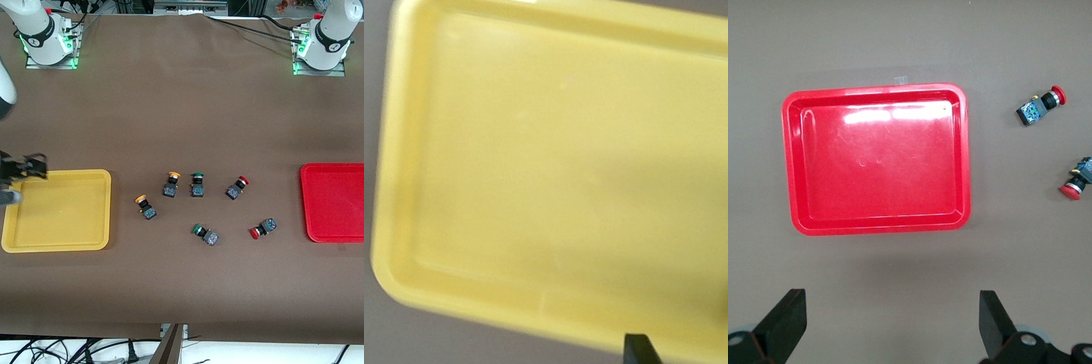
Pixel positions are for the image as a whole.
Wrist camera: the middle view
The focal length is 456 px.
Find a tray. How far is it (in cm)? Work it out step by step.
Position in the image: (615, 176)
Edges: (581, 344), (639, 5)
Size in pixels = sqrt((639 - 581)^2 + (344 - 5)^2) = 344 px
Real size: about 26.6 cm
Distance = focal length * real size / size in pixels = 456 * 26.6 / 344 = 35.3 cm
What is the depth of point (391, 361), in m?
0.429
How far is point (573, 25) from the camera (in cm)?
33.8
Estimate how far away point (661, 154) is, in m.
0.360
